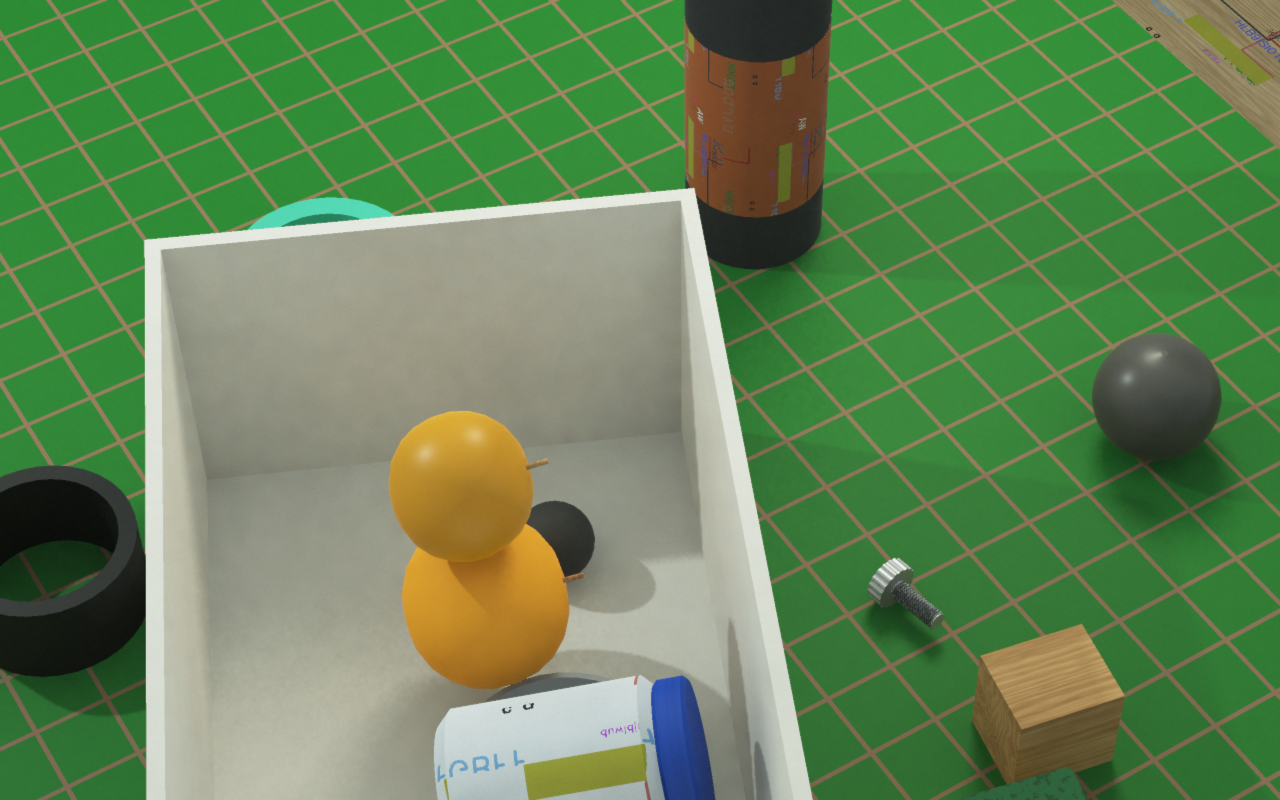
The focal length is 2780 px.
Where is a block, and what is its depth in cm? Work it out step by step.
Pixel: (1047, 705)
Opposite edges: (1027, 641), (1067, 767)
Span in pixels = √((1067 - 1027)² + (767 - 641)²) = 132 px
Physical span ≈ 6.2 cm
Depth = focal length · physical span / span in pixels = 2780 · 6.2 / 132 = 130.6 cm
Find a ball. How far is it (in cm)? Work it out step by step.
Pixel: (1156, 396)
Opposite edges: (1092, 396), (1221, 396)
Span in pixels = 1221 - 1092 = 129 px
Physical span ≈ 6.4 cm
Depth = focal length · physical span / span in pixels = 2780 · 6.4 / 129 = 137.9 cm
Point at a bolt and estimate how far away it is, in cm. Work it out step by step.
Pixel: (900, 591)
Opposite edges: (877, 572), (940, 623)
Span in pixels = √((940 - 877)² + (623 - 572)²) = 81 px
Physical span ≈ 3.9 cm
Depth = focal length · physical span / span in pixels = 2780 · 3.9 / 81 = 133.9 cm
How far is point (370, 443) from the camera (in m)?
1.417
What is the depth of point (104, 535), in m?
1.386
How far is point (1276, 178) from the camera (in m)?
1.563
